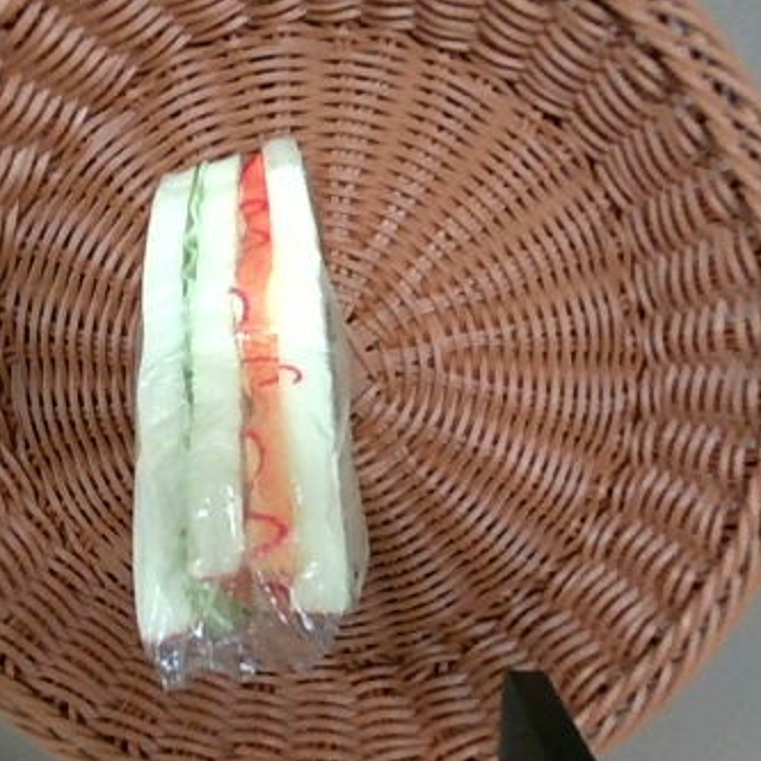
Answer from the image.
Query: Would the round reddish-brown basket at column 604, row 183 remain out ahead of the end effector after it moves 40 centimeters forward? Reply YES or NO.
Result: NO
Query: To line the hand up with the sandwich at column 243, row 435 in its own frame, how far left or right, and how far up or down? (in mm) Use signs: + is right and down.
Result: (-4, -35)
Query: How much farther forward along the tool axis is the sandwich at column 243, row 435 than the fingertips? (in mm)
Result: 56
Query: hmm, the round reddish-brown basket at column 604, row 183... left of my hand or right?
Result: right
